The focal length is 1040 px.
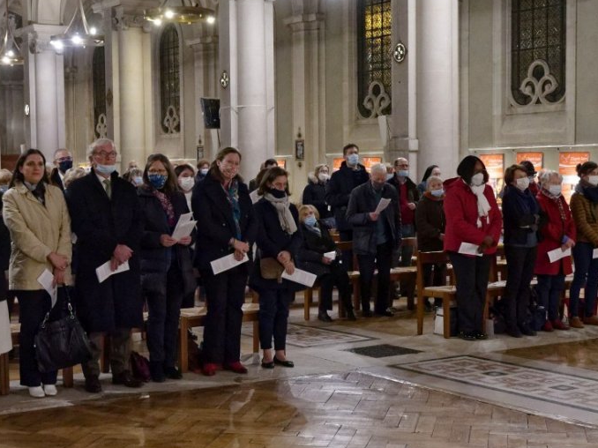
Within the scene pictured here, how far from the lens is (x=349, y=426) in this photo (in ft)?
19.1

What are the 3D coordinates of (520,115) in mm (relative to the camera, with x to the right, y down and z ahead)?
(3909, -1918, 18420)

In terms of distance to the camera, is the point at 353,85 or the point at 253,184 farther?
the point at 353,85

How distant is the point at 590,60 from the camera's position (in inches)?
670

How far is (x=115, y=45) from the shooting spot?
1916cm

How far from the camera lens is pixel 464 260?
8586 millimetres

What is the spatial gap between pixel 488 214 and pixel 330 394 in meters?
2.58

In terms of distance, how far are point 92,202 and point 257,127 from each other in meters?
9.56

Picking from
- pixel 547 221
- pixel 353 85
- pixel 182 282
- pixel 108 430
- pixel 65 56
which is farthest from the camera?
pixel 65 56

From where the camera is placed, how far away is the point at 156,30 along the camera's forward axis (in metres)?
28.5

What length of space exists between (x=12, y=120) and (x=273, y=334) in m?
28.9

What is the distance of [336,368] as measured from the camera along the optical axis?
759 cm

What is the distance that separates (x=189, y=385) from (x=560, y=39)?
41.4 ft

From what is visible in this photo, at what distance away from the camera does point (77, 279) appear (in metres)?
6.76

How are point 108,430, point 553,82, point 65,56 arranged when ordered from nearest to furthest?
point 108,430, point 553,82, point 65,56

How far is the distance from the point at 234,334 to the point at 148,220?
1.14 meters

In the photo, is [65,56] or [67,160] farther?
[65,56]

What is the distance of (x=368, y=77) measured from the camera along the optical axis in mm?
21756

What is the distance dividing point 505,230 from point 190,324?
280 cm

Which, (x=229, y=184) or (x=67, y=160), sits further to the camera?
(x=67, y=160)

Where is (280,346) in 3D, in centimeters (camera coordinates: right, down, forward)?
(-14, 90, 759)

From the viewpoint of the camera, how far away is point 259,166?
1596 centimetres

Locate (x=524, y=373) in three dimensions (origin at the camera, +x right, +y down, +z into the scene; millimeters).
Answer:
(1584, 1052, 7306)
